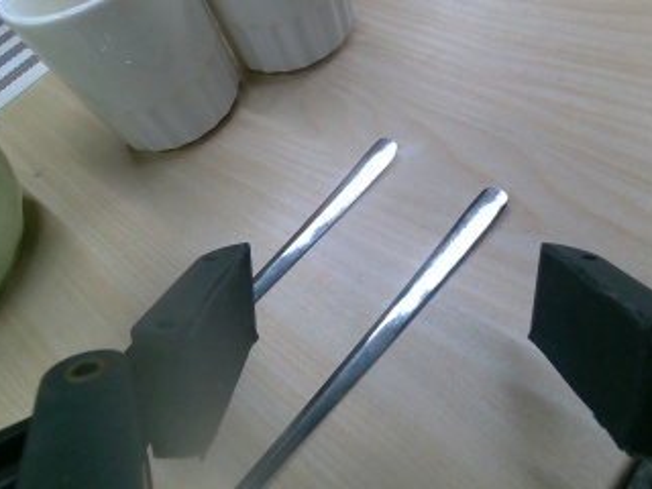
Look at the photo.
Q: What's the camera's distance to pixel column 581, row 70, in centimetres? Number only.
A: 16.6
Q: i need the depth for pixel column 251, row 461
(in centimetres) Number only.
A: 12.8
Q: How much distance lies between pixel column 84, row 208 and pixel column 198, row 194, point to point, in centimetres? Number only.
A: 5.4
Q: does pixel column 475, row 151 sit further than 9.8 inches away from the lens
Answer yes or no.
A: no
